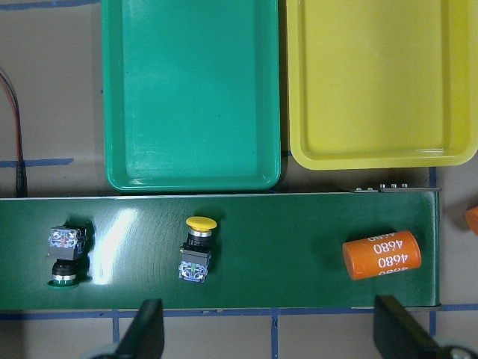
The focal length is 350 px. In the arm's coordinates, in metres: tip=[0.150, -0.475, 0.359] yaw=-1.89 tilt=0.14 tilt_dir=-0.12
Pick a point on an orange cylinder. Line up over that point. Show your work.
Orange cylinder: at (389, 253)
Where the gripper would land: (257, 230)
Gap right in the picture ~ 0.163 m
Gap up in the picture ~ -0.029 m
Picture right, in the arm's axes = (cos(yaw), sin(yaw)) = (cos(-1.89), sin(-1.89)) = (-0.314, -0.949)
Picture up, in the arm's axes = (-sin(yaw), cos(yaw)) = (0.949, -0.314)
Move = gap right * picture right + gap up * picture up = 0.163 * (-0.314, -0.949) + (-0.029) * (0.949, -0.314) = (-0.079, -0.146) m
Target = tip + move = (0.150, -0.475) + (-0.079, -0.146) = (0.071, -0.621) m
Length of the move = sqrt((-0.079)**2 + (-0.146)**2) = 0.166 m
Lined up to begin with (within 0.02 m)? 0.166 >= 0.02, so no
